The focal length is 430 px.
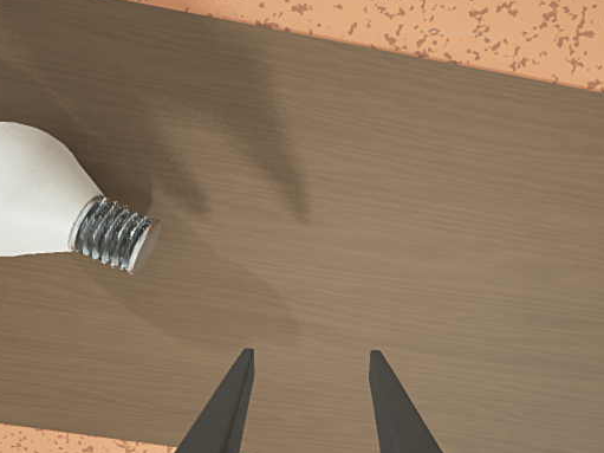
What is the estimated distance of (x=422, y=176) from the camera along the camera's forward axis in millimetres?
198

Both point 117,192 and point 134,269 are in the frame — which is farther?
point 117,192

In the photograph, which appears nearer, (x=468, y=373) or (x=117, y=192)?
(x=117, y=192)

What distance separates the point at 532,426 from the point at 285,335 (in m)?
0.148

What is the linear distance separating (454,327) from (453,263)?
3.6cm

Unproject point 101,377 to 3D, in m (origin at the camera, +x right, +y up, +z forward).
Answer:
(-0.106, -0.080, 0.238)

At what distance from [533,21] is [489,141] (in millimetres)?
53

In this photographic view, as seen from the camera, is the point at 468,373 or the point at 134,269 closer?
the point at 134,269

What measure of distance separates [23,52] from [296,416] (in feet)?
0.720

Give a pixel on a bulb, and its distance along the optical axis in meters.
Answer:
(34,200), 0.162 meters

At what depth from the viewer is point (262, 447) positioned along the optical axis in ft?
0.817

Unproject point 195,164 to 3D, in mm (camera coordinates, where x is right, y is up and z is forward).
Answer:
(-49, 28, 200)

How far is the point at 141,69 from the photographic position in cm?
18.8

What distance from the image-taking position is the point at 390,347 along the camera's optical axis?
0.226m

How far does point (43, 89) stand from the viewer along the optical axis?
19.3 cm

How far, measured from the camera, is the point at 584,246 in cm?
20.5

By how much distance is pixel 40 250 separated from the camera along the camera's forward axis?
0.174 meters

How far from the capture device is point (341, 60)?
0.184 m
